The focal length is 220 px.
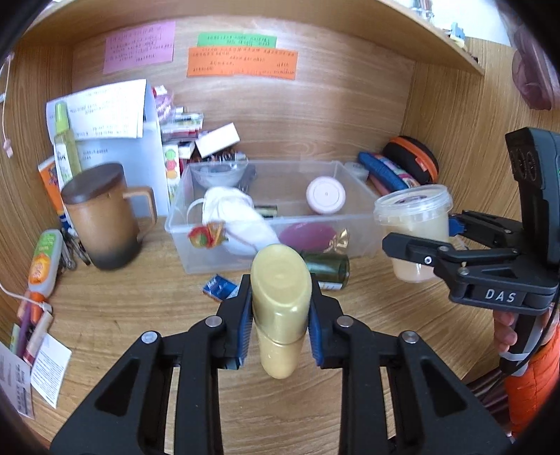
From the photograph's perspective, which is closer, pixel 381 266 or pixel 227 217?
pixel 227 217

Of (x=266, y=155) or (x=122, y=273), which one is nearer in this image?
(x=122, y=273)

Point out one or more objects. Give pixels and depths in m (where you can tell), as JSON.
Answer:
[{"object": "clear plastic bin", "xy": [355, 240]}, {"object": "dark green bottle", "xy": [326, 273], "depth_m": 0.222}, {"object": "pink round case", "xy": [325, 195], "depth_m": 0.322}, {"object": "gold sunscreen bottle", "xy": [280, 308], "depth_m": 0.088}, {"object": "brown lidded mug", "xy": [99, 216], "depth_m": 0.171}, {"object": "tub", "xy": [414, 227], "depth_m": 0.130}]

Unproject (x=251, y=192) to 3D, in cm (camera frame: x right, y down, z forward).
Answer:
(-5.0, -5.9, 36.8)

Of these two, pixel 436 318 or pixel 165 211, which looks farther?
pixel 165 211

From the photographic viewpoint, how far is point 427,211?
123 mm

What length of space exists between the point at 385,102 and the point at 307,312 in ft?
1.79

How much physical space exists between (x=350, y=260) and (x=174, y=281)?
0.23 m

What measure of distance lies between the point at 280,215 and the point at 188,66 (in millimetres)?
327

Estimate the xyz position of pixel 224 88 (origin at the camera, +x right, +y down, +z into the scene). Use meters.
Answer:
(-0.105, -0.262, 0.338)

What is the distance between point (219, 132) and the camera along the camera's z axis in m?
0.33

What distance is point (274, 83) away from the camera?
1.170ft

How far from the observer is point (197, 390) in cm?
4.4

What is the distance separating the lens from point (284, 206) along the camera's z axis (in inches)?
14.48

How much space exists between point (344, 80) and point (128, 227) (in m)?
0.48

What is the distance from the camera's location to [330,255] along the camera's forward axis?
23.2 cm

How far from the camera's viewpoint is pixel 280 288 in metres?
0.10

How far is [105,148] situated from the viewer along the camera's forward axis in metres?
0.23
